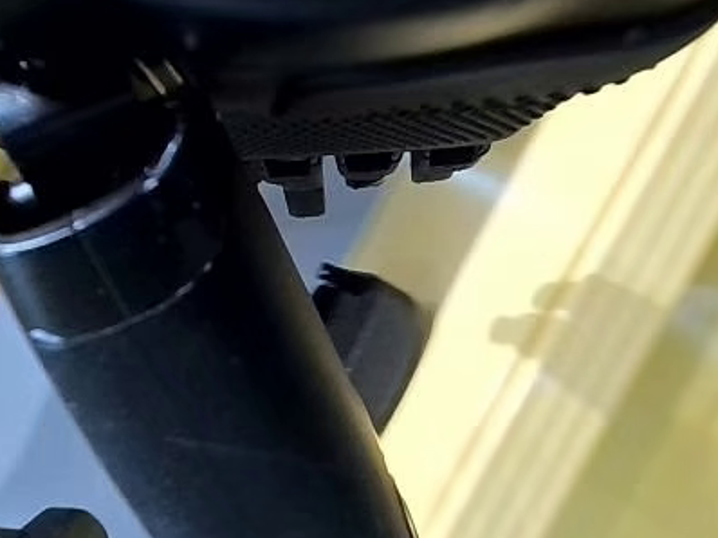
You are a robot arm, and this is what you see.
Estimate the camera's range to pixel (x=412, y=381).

340 millimetres

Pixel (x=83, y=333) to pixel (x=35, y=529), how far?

43 millimetres

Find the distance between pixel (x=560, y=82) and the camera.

64 millimetres

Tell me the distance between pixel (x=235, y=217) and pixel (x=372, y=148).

33 millimetres

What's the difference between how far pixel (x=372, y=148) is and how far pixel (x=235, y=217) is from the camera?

26 millimetres

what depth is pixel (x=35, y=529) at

73 millimetres

